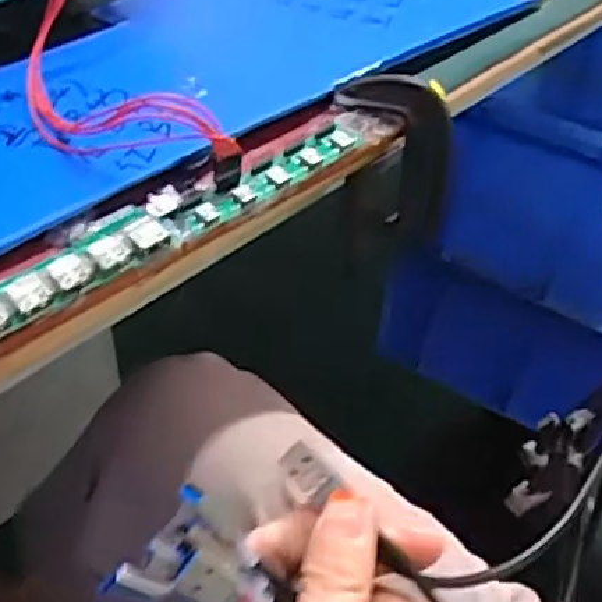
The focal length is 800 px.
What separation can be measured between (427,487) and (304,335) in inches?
8.45

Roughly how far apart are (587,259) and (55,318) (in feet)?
1.69

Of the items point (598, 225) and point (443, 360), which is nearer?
point (598, 225)

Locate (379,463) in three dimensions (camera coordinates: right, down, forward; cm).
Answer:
(8.1, 17.1, 85.1)

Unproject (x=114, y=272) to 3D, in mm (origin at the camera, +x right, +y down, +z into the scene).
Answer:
(-73, -11, 306)

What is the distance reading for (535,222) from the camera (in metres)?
0.68

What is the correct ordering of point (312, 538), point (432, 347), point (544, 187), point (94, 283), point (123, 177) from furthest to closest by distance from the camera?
point (432, 347) → point (544, 187) → point (123, 177) → point (94, 283) → point (312, 538)

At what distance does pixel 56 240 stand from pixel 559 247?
486 mm

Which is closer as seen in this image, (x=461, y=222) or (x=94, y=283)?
(x=94, y=283)

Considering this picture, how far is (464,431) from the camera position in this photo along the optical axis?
0.84 meters

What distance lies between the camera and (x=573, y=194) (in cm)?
65.3

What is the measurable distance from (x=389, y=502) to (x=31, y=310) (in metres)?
0.22

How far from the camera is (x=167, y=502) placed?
397 mm

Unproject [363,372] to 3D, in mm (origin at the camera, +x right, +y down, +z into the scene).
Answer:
(61, 74, 821)

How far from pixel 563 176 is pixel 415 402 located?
290 millimetres

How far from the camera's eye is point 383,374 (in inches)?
32.43

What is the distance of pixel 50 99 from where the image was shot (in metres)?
0.38

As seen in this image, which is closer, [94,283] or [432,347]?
[94,283]

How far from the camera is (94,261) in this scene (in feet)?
0.99

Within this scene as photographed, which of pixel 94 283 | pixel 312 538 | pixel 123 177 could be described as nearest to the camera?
pixel 312 538

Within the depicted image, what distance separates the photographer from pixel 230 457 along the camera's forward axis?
14.88 inches

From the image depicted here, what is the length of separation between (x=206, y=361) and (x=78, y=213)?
12.3 cm

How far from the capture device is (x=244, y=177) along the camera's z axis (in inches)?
13.85
